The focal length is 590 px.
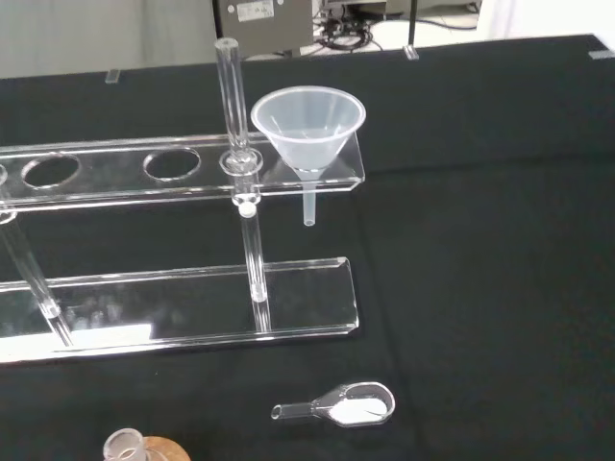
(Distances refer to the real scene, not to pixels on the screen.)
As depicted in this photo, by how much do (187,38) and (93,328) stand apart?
1269 millimetres

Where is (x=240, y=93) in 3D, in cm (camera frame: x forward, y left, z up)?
(44.0, 5.2, 10.3)

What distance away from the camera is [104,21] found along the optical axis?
1.61 metres

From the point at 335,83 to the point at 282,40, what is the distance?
52.54 inches

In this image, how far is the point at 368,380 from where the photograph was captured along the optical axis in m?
0.54

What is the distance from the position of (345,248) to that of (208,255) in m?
0.15

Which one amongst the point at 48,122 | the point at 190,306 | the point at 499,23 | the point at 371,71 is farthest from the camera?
the point at 499,23

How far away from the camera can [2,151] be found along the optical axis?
50.4 centimetres

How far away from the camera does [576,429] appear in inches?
19.82

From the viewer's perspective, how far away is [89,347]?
57.1 centimetres

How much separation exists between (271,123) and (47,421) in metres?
0.33

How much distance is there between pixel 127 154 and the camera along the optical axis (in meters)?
0.50

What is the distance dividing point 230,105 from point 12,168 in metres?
0.20

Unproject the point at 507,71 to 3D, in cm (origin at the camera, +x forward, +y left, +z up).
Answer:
(95.0, -31.7, 25.8)

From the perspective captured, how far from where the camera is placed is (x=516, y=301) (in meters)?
0.60

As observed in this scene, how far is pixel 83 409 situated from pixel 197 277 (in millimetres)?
173

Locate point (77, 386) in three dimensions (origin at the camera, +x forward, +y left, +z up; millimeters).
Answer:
(543, 213, -142)

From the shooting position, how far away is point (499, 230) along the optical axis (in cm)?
68.1

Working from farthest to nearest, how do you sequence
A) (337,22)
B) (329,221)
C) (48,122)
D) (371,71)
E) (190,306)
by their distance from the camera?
1. (337,22)
2. (371,71)
3. (48,122)
4. (329,221)
5. (190,306)

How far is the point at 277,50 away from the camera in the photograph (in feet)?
7.17

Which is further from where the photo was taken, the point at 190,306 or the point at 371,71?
the point at 371,71

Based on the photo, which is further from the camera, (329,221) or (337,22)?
(337,22)

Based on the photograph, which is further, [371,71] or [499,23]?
[499,23]
